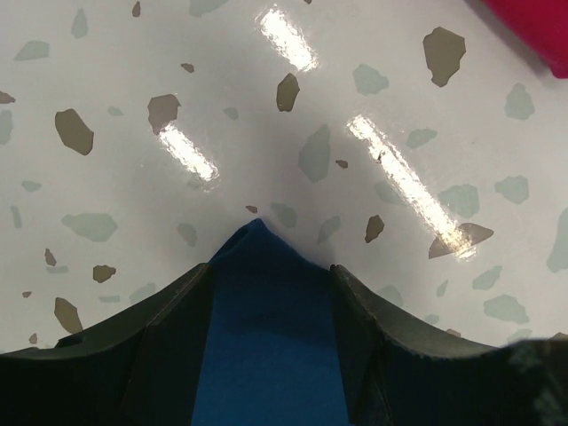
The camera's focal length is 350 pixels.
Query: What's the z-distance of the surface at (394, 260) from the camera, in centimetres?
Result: Around 15.1 centimetres
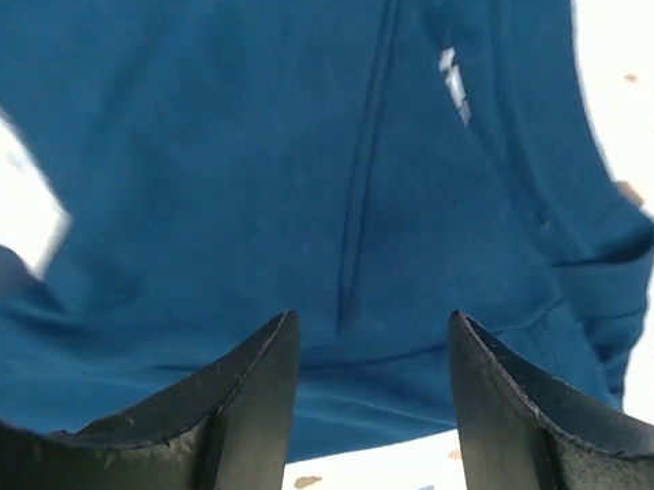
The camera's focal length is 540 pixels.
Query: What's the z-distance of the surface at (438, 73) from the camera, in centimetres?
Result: Around 16.6 centimetres
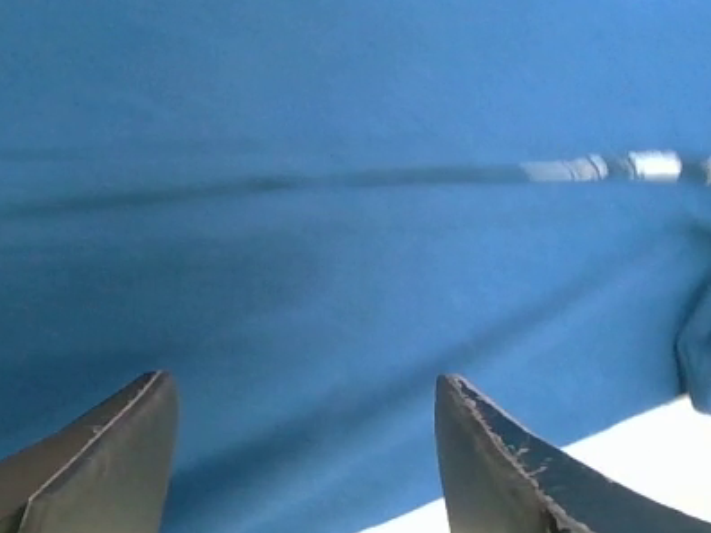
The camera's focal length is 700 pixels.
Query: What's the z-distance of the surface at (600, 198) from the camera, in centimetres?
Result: Around 23.5 centimetres
